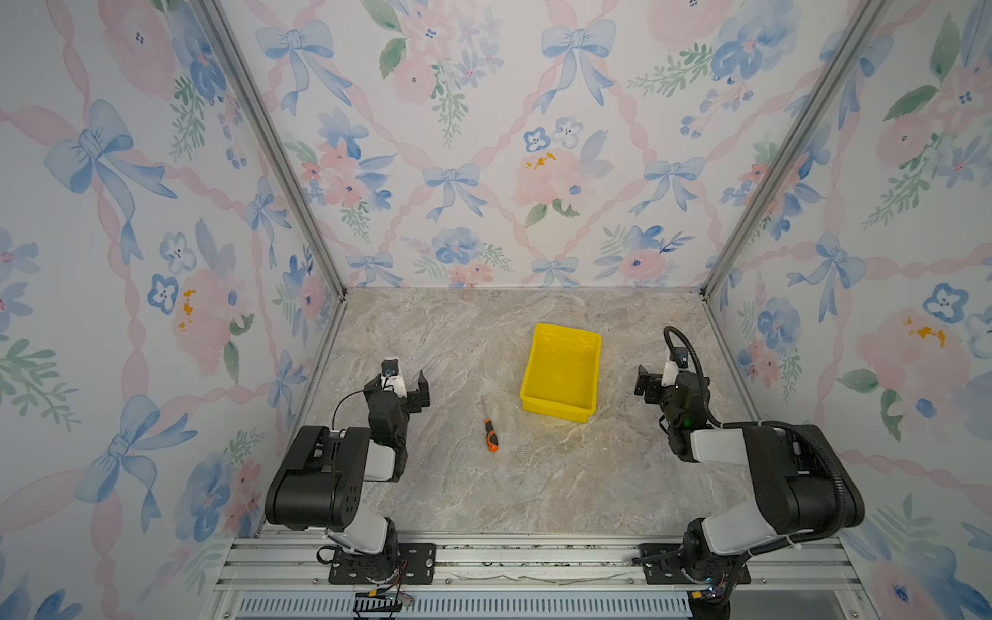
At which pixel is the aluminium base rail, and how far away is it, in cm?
(479, 575), 74.8 cm
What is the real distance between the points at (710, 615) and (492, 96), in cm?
111.9
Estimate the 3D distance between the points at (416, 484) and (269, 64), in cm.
92.5
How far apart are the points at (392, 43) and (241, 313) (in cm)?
62.0
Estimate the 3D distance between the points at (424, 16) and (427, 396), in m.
0.76
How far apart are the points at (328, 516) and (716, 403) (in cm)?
91.3
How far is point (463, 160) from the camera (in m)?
0.95
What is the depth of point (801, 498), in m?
0.45
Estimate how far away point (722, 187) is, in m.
0.99
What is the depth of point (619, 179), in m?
0.98
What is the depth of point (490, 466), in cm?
88.4
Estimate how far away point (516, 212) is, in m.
1.05
